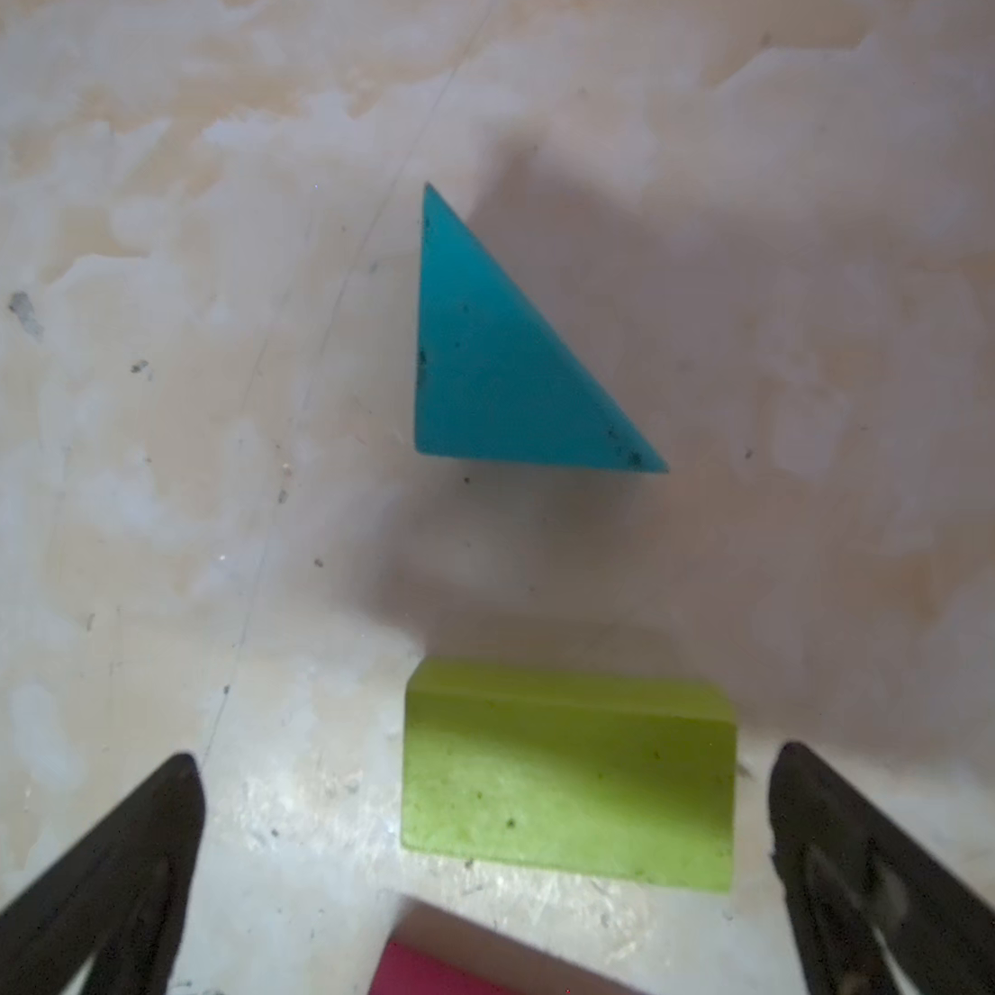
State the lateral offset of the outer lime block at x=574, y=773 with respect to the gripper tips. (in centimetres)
right 1.8 cm
